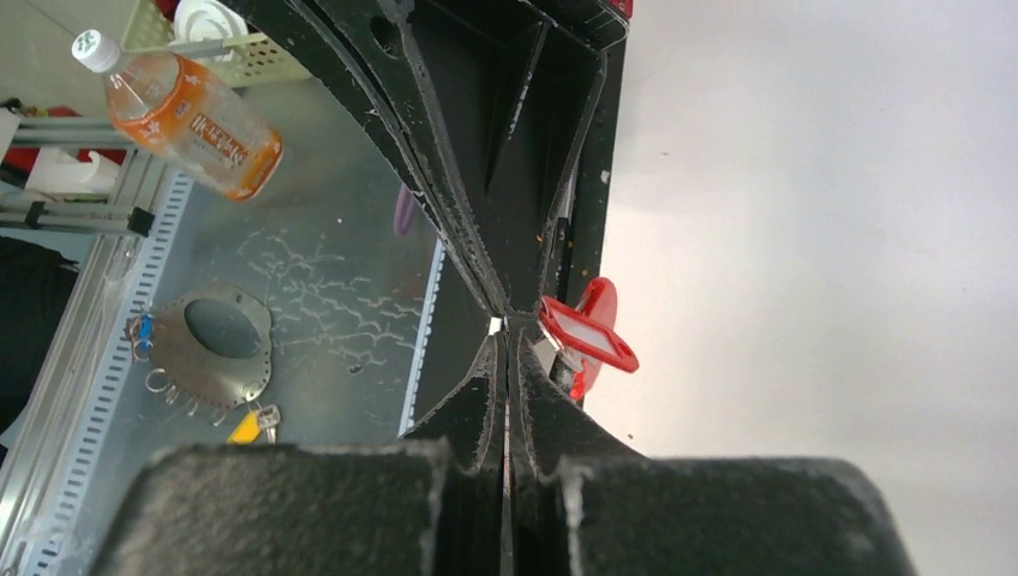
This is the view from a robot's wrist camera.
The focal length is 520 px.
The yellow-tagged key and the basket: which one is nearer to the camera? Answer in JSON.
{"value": "yellow-tagged key"}
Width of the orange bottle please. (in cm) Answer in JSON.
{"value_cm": 9.2}
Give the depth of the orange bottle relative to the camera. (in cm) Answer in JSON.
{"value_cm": 47.0}
